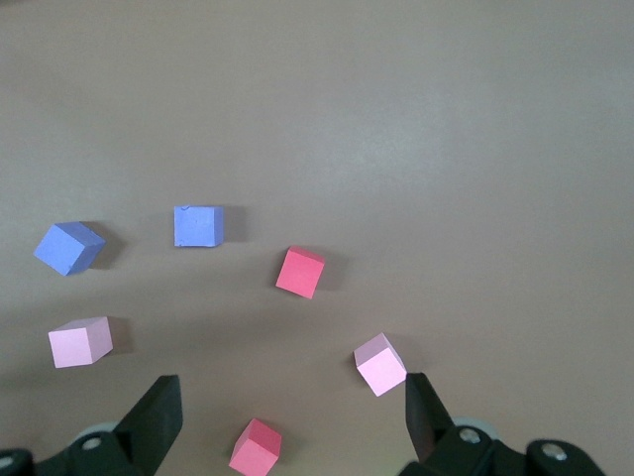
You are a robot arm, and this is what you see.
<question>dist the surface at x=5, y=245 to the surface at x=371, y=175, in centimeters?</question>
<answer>The surface at x=5, y=245 and the surface at x=371, y=175 are 62.6 centimeters apart.</answer>
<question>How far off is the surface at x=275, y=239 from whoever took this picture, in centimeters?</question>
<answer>The z-distance from the camera to the surface at x=275, y=239 is 63.6 centimeters.</answer>
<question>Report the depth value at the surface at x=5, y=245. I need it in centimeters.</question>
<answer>The z-distance from the camera to the surface at x=5, y=245 is 64.1 centimeters.</answer>
